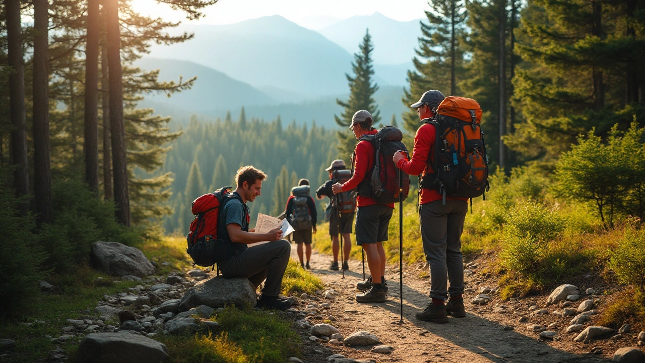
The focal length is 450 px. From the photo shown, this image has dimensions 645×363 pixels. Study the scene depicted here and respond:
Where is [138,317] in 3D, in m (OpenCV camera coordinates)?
(-2.40, 1.78, 5.89)

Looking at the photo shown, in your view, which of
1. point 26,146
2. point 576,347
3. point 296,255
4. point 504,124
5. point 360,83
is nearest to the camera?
point 576,347

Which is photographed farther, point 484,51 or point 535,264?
point 484,51

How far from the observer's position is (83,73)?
61.5 ft

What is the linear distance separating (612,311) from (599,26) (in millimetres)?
13523

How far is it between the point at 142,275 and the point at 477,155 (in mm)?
7255

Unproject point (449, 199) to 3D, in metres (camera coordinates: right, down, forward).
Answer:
(1.51, 0.21, 5.36)

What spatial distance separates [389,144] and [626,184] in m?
3.80

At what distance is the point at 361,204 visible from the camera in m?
6.65

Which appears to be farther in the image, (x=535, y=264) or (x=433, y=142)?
(x=535, y=264)

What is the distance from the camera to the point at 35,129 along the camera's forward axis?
11.8 meters

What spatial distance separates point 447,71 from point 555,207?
101 ft

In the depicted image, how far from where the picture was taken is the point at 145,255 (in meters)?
10.9

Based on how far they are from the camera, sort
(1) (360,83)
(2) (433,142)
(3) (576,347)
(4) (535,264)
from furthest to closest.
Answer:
(1) (360,83) > (4) (535,264) > (2) (433,142) > (3) (576,347)

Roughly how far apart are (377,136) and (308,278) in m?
3.05

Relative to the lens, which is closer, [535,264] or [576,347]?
[576,347]

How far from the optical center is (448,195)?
5.30 metres

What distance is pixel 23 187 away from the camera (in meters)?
11.1

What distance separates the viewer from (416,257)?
9.69 meters

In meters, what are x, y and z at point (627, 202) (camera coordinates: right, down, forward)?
(4.86, 0.34, 7.19)

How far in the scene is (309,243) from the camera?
1148 cm

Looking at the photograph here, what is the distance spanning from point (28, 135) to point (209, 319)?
16.0m

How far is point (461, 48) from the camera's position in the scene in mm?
36281
